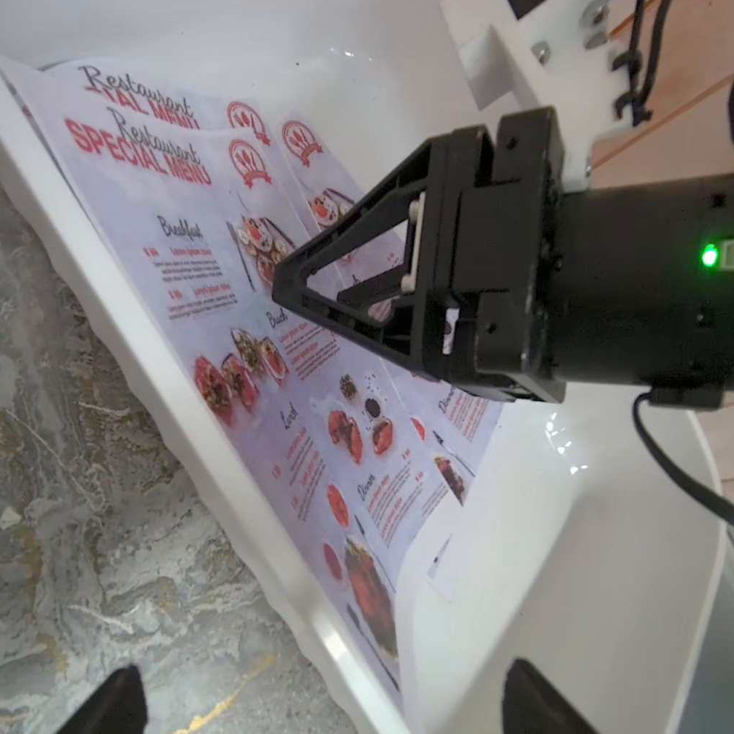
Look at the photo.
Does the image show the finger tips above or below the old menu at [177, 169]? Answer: below
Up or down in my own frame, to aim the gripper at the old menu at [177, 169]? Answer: up
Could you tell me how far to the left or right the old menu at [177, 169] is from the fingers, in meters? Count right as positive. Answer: -0.059
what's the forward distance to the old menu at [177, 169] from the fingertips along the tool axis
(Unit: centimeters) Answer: 15.8
